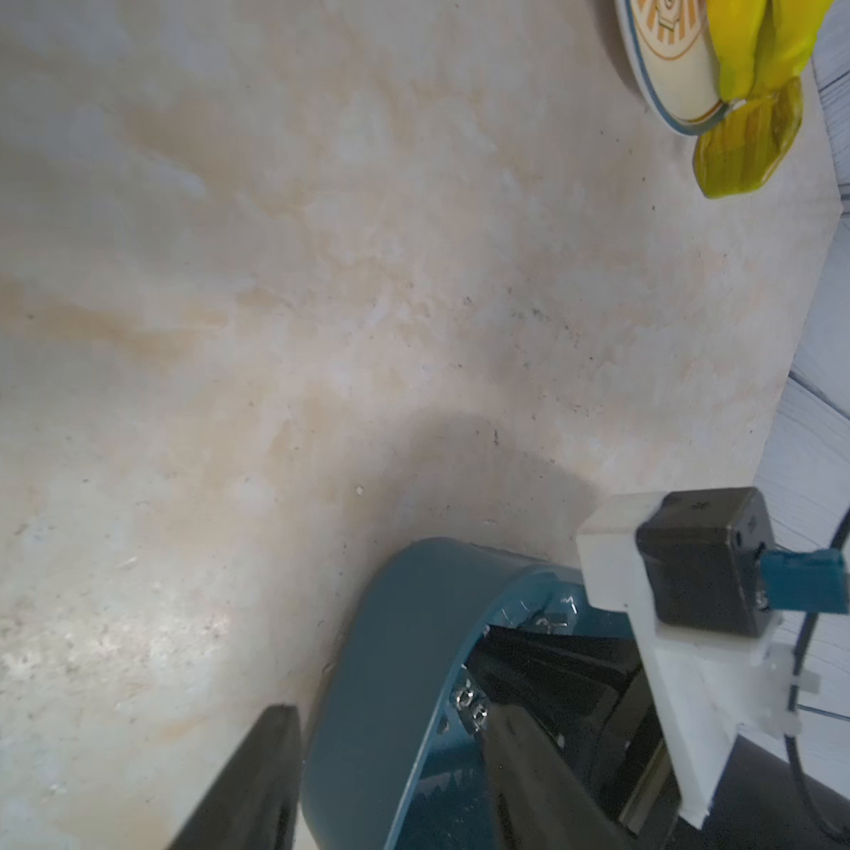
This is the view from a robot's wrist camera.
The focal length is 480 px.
Is the round plate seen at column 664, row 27 within a radius of 70 centimetres around the gripper fingertips? (yes/no) Answer: yes
